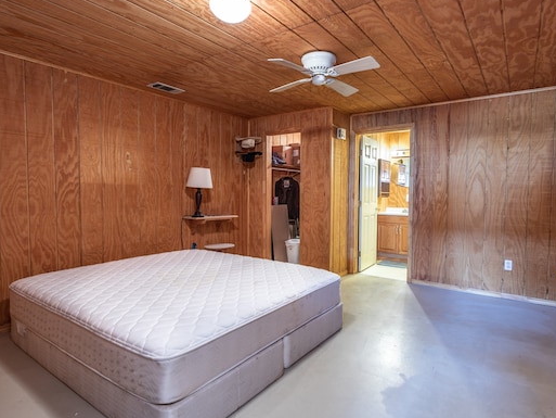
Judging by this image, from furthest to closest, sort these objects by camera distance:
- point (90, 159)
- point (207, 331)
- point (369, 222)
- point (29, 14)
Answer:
point (369, 222) > point (90, 159) > point (29, 14) > point (207, 331)

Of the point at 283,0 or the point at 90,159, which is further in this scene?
the point at 90,159

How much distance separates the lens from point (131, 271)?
282 centimetres

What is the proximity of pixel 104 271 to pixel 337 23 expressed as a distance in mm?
2672

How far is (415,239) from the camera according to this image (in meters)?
4.28

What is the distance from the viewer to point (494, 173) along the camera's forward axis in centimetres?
371

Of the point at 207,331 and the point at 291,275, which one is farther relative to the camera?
the point at 291,275

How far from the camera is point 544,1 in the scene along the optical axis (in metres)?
1.82

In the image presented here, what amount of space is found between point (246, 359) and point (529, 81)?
379 centimetres

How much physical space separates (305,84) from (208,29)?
130cm

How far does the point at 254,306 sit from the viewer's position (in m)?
2.02

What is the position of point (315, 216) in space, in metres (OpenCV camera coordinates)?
(0.54, 0.11, 4.46)

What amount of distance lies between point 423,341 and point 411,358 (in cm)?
34

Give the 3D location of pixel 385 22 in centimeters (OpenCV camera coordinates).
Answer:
(72, -125, 212)

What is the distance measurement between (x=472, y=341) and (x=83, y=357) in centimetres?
282

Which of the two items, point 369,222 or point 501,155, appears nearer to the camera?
point 501,155

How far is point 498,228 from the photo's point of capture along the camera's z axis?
12.2 feet

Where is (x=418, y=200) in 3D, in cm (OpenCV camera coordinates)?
(192, -12, 426)

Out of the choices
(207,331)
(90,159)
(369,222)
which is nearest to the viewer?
(207,331)

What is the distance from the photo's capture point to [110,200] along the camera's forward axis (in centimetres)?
356

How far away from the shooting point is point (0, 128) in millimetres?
2831

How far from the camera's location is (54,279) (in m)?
2.55

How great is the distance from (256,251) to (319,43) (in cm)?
336
